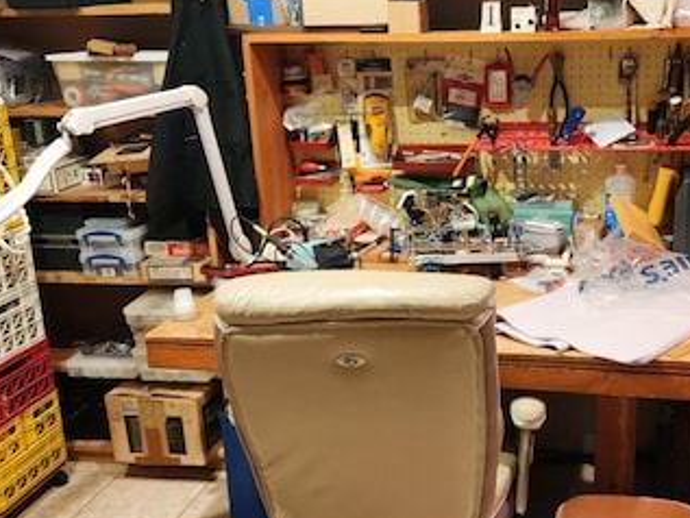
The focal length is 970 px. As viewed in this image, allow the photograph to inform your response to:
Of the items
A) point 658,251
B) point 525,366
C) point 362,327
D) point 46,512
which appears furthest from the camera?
point 46,512

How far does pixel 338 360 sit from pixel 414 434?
21cm

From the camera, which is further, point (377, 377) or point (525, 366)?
point (525, 366)

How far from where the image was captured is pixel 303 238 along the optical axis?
2856 mm

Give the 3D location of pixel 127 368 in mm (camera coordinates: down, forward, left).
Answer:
(364, 3275, 707)

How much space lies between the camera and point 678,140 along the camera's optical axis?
2.64m

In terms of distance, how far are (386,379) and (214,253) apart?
157cm

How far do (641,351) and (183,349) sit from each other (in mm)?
1074

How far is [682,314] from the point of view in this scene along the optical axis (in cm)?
221

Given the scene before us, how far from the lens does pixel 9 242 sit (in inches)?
119

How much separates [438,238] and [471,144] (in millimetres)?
338

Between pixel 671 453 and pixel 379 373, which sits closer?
pixel 379 373

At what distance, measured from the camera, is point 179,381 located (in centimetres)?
324

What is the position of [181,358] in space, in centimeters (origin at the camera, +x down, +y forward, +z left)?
(24, 238, 39)

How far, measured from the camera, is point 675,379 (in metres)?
2.02

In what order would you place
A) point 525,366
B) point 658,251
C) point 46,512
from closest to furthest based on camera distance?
point 525,366 < point 658,251 < point 46,512

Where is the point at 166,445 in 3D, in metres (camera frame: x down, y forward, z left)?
(0.61, 3.21, 0.57)

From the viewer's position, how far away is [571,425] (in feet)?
10.4

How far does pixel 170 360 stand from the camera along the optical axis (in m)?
2.39

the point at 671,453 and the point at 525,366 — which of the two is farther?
the point at 671,453

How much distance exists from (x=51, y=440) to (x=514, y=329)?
1.74m

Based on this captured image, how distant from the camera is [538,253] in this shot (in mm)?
2698

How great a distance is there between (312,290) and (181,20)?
1578mm
